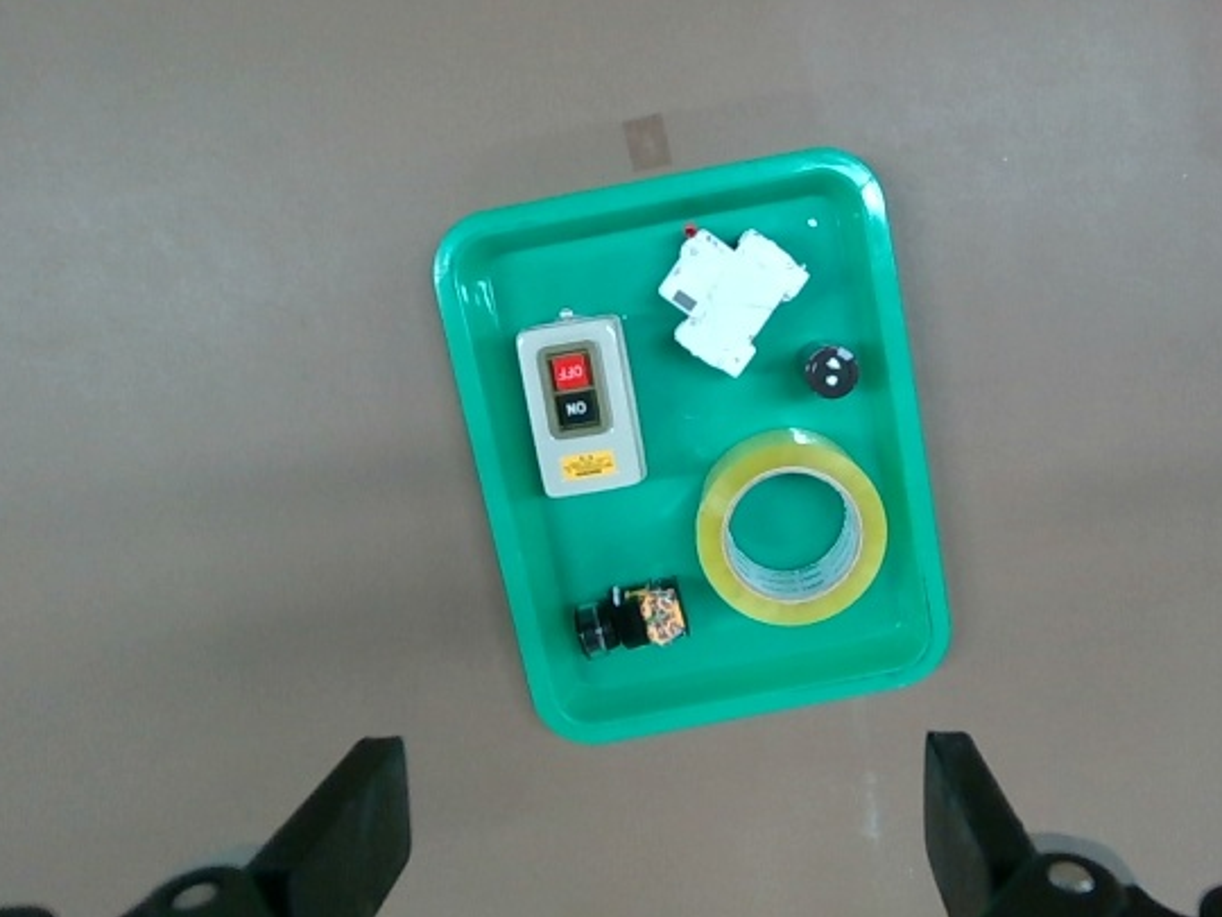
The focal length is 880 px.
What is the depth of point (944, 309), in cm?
54.3
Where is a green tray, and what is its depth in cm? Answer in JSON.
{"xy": [594, 252], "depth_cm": 52.8}
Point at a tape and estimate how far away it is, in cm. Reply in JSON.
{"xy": [815, 592], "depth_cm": 52.2}
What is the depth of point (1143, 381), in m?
0.553
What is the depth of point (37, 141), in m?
0.511
